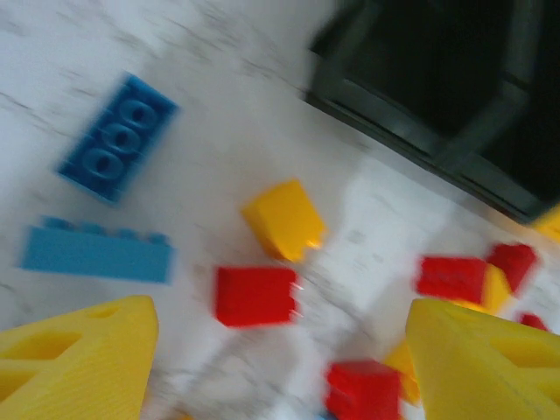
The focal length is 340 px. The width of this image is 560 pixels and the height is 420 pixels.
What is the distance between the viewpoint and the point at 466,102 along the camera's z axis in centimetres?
24.2

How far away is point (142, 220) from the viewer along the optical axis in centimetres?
19.5

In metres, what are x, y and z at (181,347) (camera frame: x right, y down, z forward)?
(-0.056, 0.080, 0.197)

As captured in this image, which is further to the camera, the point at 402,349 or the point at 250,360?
the point at 402,349

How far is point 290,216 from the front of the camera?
7.86 inches

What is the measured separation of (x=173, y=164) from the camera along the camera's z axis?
20.5 cm

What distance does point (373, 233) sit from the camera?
26.2cm

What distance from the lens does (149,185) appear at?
0.198 m

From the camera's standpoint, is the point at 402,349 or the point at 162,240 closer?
the point at 162,240

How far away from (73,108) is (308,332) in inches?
7.76

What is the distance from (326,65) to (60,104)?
0.150 meters

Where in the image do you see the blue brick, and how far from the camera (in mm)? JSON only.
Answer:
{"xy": [116, 139], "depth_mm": 174}

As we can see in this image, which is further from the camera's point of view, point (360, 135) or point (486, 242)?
point (486, 242)

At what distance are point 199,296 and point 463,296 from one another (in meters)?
0.179

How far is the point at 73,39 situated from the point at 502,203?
0.326 meters

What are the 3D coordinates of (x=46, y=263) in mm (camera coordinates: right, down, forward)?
(-101, 24, 148)

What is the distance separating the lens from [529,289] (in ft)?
1.106

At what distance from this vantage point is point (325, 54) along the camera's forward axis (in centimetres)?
20.5
